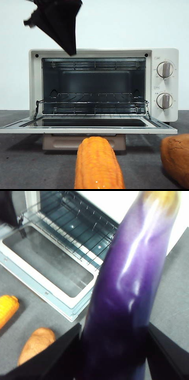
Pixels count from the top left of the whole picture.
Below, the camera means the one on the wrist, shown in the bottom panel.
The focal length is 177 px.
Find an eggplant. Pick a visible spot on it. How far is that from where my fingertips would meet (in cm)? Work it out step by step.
Where the fingertips would meet: at (112, 327), depth ≈ 12.3 cm
Eggplant: at (127, 297), depth ≈ 8.4 cm
Forward = object depth − fingertip depth = 8.4 − 12.3 = -3.9 cm
Right of the fingertips ≈ 0.7 cm
Down from the fingertips ≈ -2.4 cm
Distance = √(forward² + right² + down²) = √((-3.9)² + 0.7² + (-2.4)²) = 4.6 cm
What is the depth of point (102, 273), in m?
0.089
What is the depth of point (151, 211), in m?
0.088
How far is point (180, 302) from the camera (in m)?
0.553
